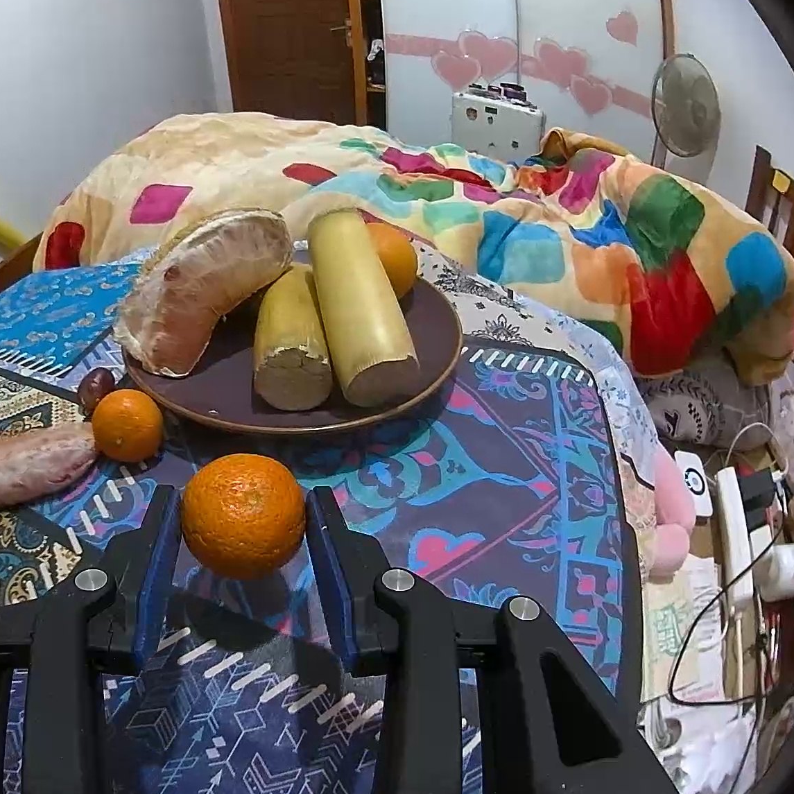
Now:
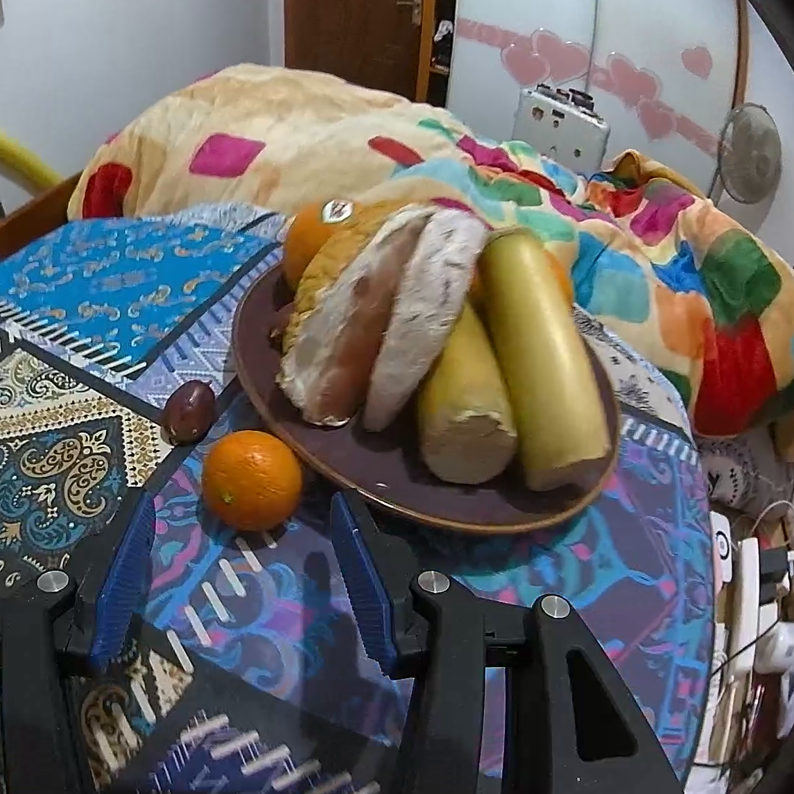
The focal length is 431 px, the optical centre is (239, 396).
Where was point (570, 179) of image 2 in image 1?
[499, 169]
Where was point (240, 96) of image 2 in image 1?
[172, 147]
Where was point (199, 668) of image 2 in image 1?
[86, 551]
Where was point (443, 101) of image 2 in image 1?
[383, 118]
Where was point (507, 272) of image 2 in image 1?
[324, 243]
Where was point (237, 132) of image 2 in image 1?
[168, 180]
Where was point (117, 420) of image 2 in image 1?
[49, 405]
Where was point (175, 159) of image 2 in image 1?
[119, 212]
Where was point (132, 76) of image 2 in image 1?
[86, 136]
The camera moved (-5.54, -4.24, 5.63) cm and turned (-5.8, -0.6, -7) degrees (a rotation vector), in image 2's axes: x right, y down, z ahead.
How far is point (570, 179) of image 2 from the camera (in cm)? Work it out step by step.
In image 1: (499, 169)
Lens distortion: too large to triangulate
Depth by eye ~ 62.8 cm
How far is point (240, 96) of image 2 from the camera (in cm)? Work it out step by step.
In image 1: (172, 147)
Lens distortion: too large to triangulate
Depth by eye ~ 56.0 cm
